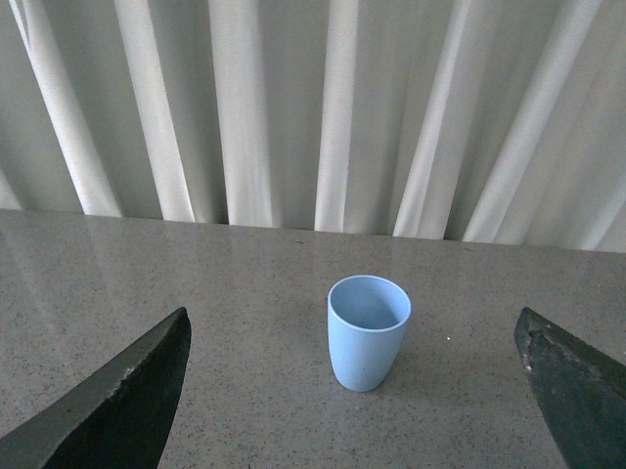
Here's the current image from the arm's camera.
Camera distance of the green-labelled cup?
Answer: I'd need a view that shows the green-labelled cup, and this one doesn't.
Find the blue cup. Give the pixel, then the depth in inches.
Answer: <367, 331>, 13.2 inches
At what distance from the camera does the spot at <540, 131> appear?
Answer: roughly 20.8 inches
